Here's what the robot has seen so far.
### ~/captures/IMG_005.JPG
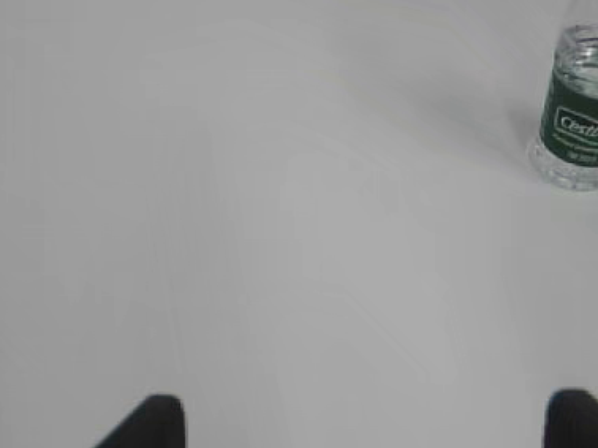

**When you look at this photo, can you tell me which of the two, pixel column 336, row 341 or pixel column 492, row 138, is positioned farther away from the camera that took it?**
Pixel column 492, row 138

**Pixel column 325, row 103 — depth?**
576 millimetres

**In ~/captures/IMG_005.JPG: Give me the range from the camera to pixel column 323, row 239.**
486 millimetres

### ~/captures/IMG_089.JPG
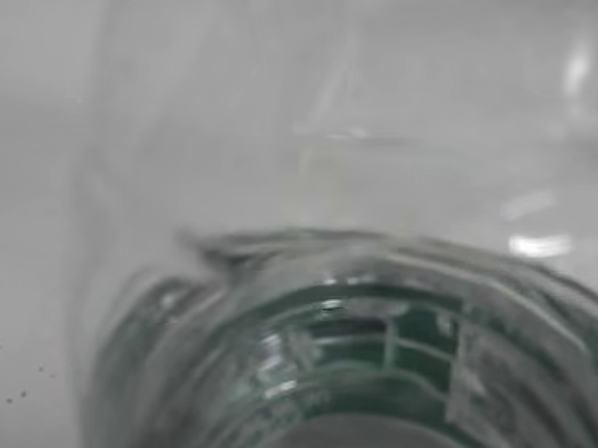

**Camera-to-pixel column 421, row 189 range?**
296 millimetres

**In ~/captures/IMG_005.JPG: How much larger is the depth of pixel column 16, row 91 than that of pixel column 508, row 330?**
185 millimetres

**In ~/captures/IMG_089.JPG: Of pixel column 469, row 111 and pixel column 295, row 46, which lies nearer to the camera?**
Pixel column 469, row 111

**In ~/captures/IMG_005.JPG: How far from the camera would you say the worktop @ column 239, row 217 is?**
505 millimetres

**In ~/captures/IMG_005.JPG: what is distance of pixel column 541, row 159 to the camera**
495 millimetres

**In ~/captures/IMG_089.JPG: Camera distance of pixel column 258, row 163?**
310 millimetres

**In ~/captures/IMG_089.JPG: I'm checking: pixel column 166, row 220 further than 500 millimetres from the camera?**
No

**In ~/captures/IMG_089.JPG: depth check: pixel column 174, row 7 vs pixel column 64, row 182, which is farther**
Pixel column 174, row 7

